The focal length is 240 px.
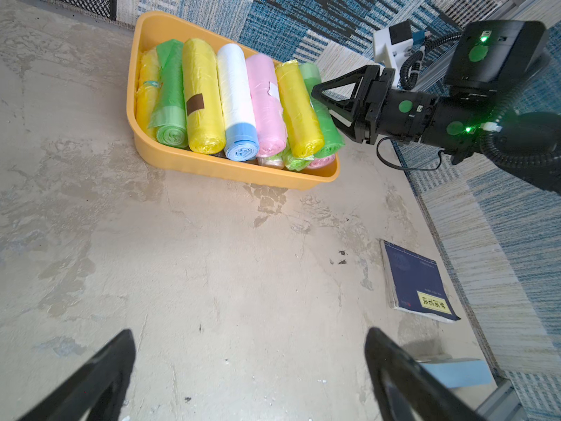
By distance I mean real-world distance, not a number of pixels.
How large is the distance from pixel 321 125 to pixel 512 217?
1.789ft

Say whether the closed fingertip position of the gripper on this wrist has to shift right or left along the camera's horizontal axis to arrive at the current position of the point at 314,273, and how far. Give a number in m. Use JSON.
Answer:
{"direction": "right", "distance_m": 0.065}

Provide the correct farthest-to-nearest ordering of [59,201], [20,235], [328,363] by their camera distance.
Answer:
[328,363] → [59,201] → [20,235]

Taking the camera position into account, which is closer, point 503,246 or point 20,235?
point 20,235

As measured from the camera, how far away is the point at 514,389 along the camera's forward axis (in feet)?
1.994

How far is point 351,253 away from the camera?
47.8 centimetres

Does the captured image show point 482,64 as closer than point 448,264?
Yes

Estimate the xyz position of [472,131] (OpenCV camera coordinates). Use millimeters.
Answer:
(218, -86, 300)

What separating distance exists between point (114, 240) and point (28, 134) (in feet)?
0.509

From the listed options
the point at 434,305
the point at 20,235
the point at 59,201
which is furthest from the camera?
the point at 434,305

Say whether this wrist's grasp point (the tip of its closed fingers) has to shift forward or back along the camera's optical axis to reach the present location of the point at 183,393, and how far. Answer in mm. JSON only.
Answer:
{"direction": "forward", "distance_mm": 153}

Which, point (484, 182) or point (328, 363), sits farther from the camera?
point (484, 182)

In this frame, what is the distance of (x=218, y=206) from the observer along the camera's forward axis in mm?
349

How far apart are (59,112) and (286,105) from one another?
12.21 inches

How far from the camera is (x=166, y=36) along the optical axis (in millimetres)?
348

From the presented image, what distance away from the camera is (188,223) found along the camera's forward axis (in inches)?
12.38

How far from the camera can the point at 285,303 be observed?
358 millimetres

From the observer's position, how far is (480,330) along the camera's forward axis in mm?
648

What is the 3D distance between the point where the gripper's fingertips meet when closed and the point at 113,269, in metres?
0.233

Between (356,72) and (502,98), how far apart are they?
153mm

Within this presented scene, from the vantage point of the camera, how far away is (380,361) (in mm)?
92

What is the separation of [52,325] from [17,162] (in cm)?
17.1

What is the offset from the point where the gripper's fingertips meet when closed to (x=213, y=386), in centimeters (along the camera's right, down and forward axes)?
(-6.6, 14.1, 17.2)

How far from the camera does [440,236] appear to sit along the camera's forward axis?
724 millimetres

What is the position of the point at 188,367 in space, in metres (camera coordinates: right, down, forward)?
(-0.106, 0.167, 0.259)

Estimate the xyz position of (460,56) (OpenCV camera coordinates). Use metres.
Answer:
(0.195, -0.159, 0.281)

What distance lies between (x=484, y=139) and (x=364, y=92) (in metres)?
0.139
